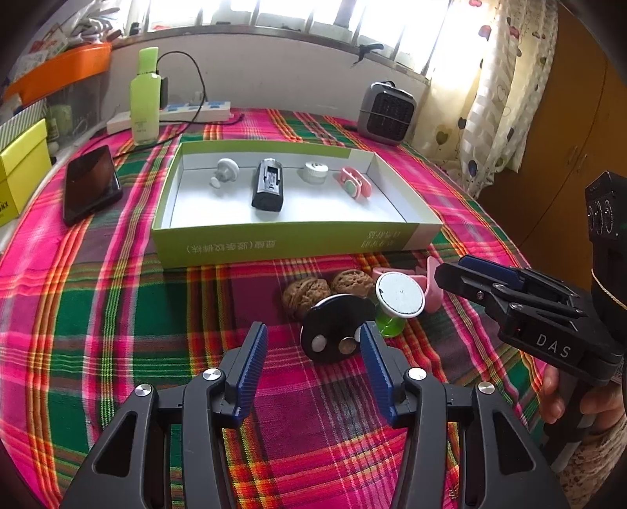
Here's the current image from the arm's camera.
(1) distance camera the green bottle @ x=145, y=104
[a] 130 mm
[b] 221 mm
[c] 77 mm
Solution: b
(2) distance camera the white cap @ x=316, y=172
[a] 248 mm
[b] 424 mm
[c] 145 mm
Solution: a
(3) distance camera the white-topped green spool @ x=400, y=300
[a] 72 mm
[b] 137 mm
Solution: b
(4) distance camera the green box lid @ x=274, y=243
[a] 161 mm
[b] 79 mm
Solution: a
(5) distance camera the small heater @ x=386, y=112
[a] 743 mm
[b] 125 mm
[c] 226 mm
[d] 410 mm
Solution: d
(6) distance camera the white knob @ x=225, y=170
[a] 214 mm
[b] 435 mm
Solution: a
